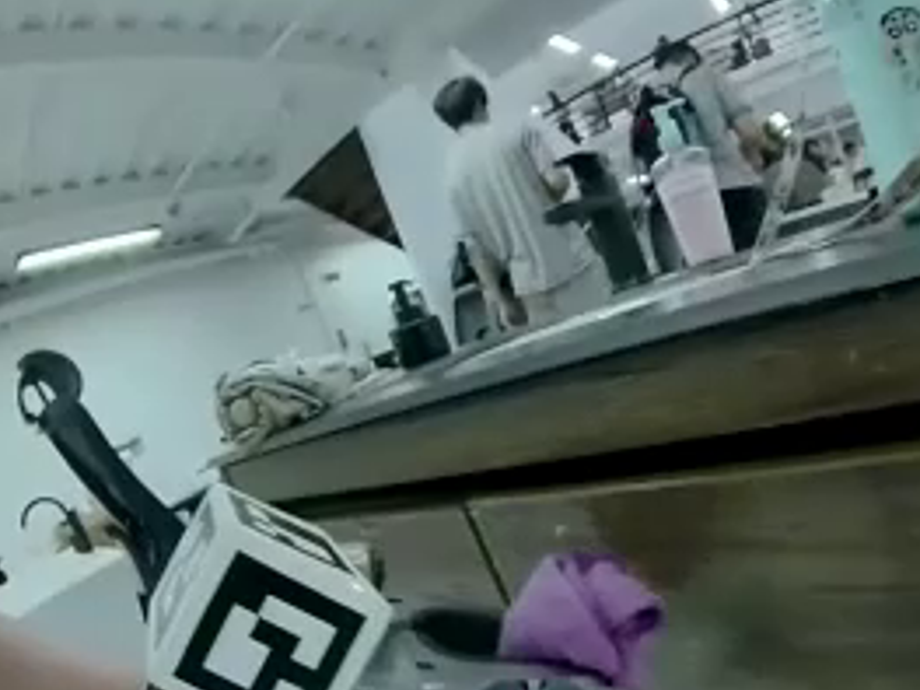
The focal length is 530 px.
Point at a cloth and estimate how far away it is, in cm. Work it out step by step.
Location: (585, 618)
Endpoints: (514, 598), (654, 631)
Size in the image = sqrt((654 - 514)**2 + (631 - 598)**2) = 144 px
Physical size ~ 7.0 cm
Distance from the camera = focal length * physical size / size in the image = 530 * 7.0 / 144 = 25.8 cm
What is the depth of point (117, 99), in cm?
243.0
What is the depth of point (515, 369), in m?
0.297
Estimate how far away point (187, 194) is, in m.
3.691
